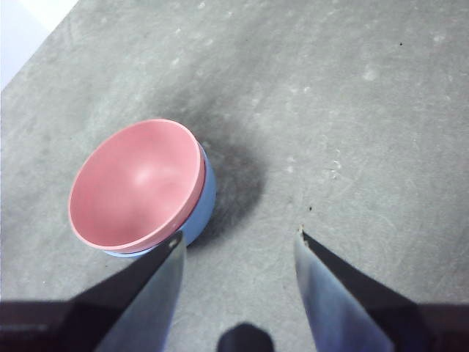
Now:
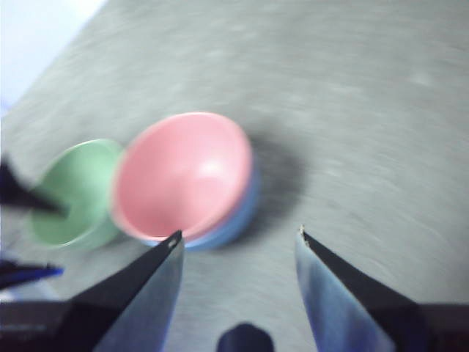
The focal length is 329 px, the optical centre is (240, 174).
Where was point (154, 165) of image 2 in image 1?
[112, 174]
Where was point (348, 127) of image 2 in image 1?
[303, 125]
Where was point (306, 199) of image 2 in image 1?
[265, 198]
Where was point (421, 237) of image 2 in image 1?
[374, 225]
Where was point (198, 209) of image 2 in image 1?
[159, 216]
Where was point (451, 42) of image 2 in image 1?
[395, 39]
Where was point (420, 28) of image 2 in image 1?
[366, 28]
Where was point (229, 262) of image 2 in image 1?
[192, 266]
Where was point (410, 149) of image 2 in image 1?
[360, 142]
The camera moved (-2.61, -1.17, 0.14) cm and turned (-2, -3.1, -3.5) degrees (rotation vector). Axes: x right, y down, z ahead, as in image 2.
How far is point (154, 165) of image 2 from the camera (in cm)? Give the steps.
Same point in image 1: (112, 174)
Lens distortion: small
With the camera's turn undone = (112, 174) rotated by (2, 3.1, 3.5) degrees = (133, 155)
Parallax in x = 133 − 154 = -21 px
Pixels from centre = 133 − 240 = -107 px
Depth = (focal length × move right − pixels from centre × move ahead) / parallax = (329 × (-2.61) − (-107) × 0.14) / (-21) = (-858.69 − (-14.98)) / (-21) = -843.71 / (-21) = 40.2 cm
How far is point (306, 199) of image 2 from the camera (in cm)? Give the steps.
Same point in image 1: (265, 198)
Lens distortion: small
With the camera's turn undone = (265, 198) rotated by (2, 3.1, 3.5) degrees = (282, 189)
Parallax in x = 282 − 306 = -24 px
Pixels from centre = 282 − 240 = 42 px
Depth = (focal length × move right − pixels from centre × move ahead) / parallax = (329 × (-2.61) − 42 × 0.14) / (-24) = (-858.69 − 5.88) / (-24) = -864.57 / (-24) = 36.0 cm
